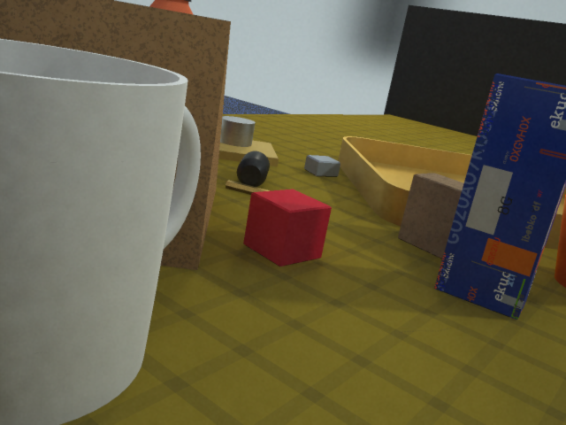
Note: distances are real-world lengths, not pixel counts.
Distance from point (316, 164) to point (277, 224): 22.4 cm
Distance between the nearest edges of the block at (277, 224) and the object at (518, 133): 6.6 cm
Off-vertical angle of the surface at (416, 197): 0°
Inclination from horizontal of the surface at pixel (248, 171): 89°
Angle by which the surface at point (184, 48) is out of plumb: 0°
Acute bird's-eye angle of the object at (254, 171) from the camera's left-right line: 87°
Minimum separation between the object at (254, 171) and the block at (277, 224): 9.8 cm
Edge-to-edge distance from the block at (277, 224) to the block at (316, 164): 17.9 cm
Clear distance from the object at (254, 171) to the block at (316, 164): 5.9 cm
